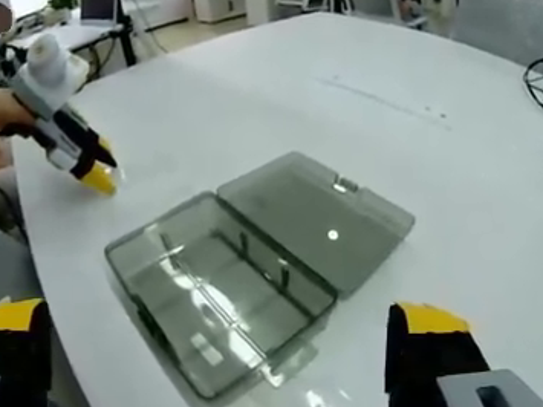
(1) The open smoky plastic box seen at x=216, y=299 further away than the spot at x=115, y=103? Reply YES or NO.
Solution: NO
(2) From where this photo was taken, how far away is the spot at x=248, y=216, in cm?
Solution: Estimated at 30.2 centimeters.
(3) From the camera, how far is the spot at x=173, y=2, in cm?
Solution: 415.1 centimeters.
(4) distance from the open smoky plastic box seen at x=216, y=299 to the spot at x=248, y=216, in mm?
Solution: Best guess: 82 millimeters.
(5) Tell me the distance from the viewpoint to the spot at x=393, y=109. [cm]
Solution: Its depth is about 50.5 centimeters.
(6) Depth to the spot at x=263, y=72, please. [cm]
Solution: The camera is 64.7 centimeters from the spot at x=263, y=72.
